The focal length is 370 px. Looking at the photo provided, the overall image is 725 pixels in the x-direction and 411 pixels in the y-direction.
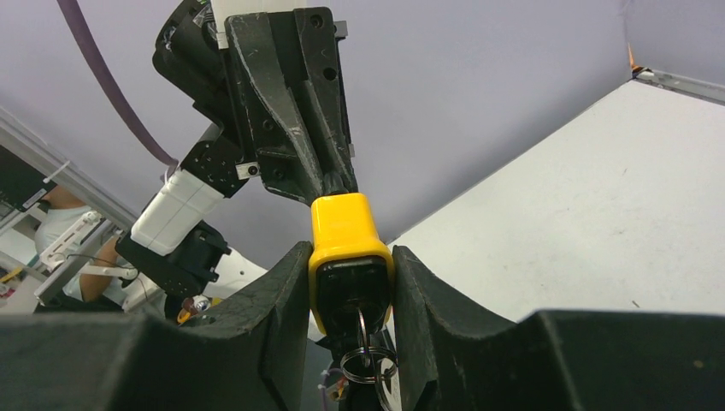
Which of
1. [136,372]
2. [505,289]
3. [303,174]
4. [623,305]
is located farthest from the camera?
[505,289]

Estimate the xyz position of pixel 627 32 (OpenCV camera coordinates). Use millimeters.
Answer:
(560, -361, 766)

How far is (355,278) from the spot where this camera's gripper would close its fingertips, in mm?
32

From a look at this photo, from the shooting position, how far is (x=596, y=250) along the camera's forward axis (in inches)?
22.87

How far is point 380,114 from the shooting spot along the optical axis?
74.2cm

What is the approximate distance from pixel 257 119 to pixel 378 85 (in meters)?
0.533

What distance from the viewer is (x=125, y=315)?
34mm

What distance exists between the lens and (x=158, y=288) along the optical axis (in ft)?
4.362

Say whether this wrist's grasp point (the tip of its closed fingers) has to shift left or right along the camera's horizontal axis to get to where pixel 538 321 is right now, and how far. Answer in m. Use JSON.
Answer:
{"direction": "right", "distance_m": 0.021}

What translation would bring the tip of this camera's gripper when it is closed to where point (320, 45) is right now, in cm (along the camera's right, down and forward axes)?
(-1.9, -10.8, 5.9)

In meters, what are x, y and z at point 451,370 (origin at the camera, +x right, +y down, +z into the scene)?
(0.014, 0.025, 0.057)

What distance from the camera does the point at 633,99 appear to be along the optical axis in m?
0.744

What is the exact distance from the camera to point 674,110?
674 mm

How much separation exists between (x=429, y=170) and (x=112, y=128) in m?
0.618

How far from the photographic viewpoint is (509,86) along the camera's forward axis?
77.2 cm

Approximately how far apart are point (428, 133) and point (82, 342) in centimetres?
79.0

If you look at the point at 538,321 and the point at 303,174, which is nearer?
the point at 538,321

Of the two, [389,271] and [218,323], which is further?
[389,271]

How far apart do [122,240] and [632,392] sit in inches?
20.77

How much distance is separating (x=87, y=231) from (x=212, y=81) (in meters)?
0.832

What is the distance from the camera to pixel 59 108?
1.957 ft

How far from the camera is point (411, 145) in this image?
0.792 metres

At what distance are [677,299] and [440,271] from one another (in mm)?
356

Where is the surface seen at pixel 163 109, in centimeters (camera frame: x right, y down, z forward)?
(-33.8, -16.5, 63.6)

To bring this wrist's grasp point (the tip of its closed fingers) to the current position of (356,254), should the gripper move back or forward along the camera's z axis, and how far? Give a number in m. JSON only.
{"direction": "back", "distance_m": 0.031}

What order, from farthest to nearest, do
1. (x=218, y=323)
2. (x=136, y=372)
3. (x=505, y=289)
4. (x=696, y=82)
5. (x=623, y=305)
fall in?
1. (x=696, y=82)
2. (x=505, y=289)
3. (x=623, y=305)
4. (x=218, y=323)
5. (x=136, y=372)

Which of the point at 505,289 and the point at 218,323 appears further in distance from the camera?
the point at 505,289
